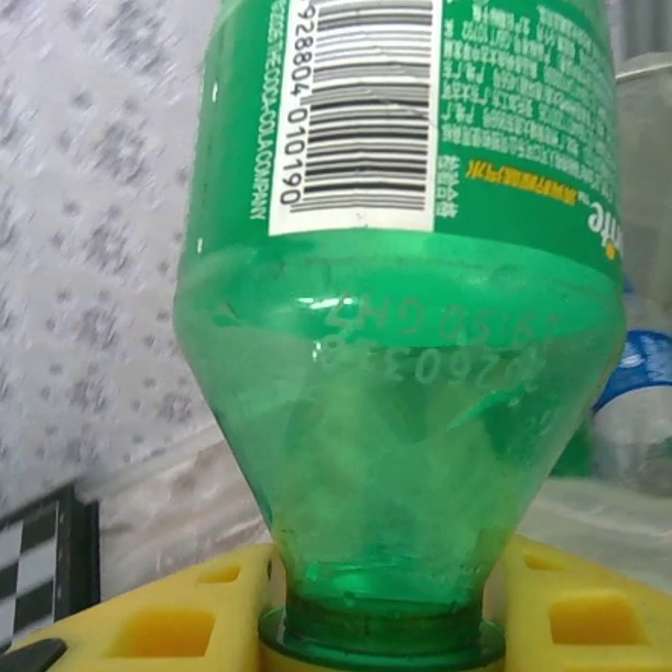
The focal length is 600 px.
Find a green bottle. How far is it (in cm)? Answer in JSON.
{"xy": [400, 320], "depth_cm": 6.1}
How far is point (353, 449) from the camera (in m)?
0.07
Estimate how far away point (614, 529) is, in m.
0.17
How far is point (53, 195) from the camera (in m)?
0.46
